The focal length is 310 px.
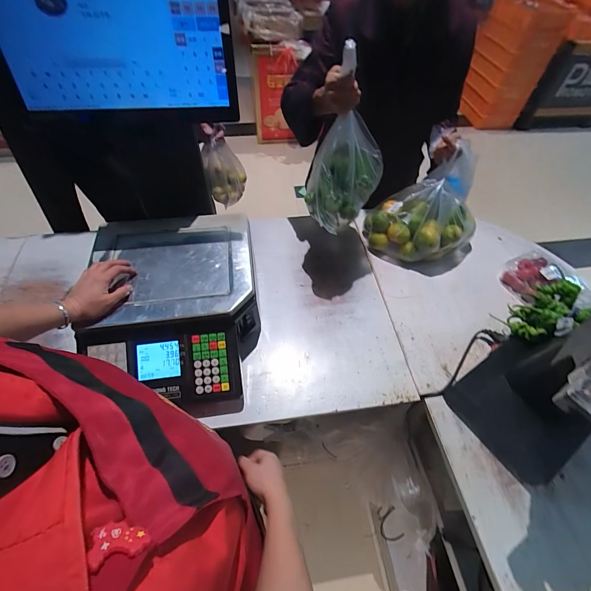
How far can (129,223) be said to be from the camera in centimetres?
75.9

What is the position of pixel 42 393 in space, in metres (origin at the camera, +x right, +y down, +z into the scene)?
(-0.188, 0.072, 0.232)

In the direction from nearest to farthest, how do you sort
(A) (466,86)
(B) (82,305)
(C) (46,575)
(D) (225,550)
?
(C) (46,575), (D) (225,550), (B) (82,305), (A) (466,86)

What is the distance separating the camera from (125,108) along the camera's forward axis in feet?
1.806

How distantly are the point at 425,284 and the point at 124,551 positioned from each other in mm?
844

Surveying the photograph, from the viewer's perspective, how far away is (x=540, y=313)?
649 mm

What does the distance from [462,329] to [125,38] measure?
89.3 cm

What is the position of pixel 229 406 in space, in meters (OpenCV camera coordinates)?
(-0.138, 0.230, 0.649)

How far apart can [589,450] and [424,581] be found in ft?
2.336

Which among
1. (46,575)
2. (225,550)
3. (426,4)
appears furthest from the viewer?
(426,4)

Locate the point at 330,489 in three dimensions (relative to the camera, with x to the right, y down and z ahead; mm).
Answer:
(139, 774, 1243)

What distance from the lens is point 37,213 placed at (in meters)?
0.890

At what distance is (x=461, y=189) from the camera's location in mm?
869

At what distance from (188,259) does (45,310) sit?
27.0cm

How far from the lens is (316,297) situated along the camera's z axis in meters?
0.834

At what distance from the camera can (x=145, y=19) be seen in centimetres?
49.6

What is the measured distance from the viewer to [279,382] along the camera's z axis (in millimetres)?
703

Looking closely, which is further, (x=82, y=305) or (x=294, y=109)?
(x=294, y=109)

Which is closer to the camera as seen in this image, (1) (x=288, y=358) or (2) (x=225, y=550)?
(2) (x=225, y=550)

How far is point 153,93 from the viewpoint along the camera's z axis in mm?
541

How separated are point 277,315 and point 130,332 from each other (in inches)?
13.24

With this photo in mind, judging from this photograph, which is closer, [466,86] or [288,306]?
[288,306]

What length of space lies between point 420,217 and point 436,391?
44.9cm
